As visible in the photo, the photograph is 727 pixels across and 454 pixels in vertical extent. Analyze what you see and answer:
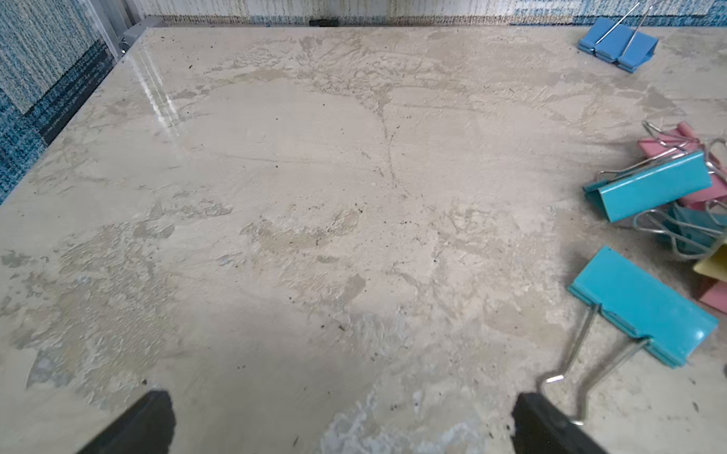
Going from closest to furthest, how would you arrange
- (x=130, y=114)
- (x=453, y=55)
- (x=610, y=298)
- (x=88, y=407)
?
1. (x=88, y=407)
2. (x=610, y=298)
3. (x=130, y=114)
4. (x=453, y=55)

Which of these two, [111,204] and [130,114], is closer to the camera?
[111,204]

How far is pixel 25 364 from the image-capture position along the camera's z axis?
167 millimetres

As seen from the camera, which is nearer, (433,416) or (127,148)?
(433,416)

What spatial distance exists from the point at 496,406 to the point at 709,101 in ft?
0.941

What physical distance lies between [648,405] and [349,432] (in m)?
0.128

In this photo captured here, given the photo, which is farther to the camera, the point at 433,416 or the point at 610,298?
the point at 610,298

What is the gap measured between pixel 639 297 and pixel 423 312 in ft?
0.328

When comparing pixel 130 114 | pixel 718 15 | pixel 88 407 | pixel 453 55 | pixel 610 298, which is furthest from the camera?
pixel 718 15

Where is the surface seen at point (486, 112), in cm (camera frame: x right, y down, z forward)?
(9.3, -8.3, 27.3)

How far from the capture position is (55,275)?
19.4 cm

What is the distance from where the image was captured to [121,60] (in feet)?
1.061

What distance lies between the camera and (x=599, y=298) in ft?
0.593

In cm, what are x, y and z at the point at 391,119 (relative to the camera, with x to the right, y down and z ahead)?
(2.0, -7.7, 26.8)

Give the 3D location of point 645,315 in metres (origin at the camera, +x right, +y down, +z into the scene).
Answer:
(0.129, 0.038, 0.173)

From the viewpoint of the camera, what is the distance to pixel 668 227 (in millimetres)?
208

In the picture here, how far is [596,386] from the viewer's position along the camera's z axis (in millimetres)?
166

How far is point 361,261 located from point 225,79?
0.688 ft

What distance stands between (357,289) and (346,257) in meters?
0.020

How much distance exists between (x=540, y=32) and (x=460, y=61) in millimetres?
94

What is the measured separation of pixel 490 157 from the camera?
245 millimetres

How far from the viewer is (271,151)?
0.820 ft

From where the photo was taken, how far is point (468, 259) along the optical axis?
0.201 meters
